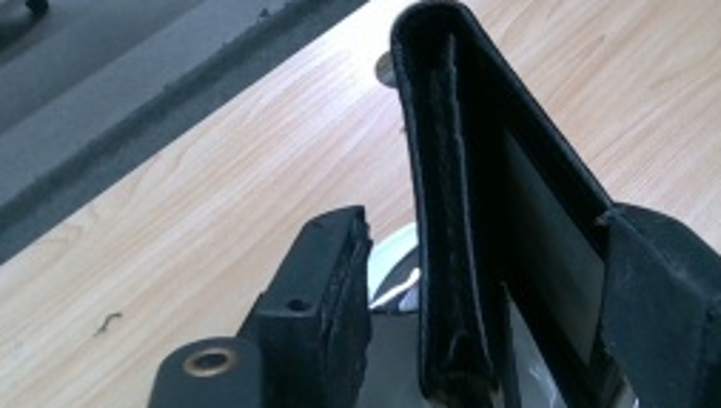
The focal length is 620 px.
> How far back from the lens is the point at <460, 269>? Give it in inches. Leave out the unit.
5.1
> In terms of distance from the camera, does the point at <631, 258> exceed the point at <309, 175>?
no
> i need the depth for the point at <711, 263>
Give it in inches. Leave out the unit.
3.0
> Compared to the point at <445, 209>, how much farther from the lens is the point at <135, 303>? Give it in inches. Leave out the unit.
10.2
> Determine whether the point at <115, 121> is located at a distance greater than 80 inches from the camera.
no
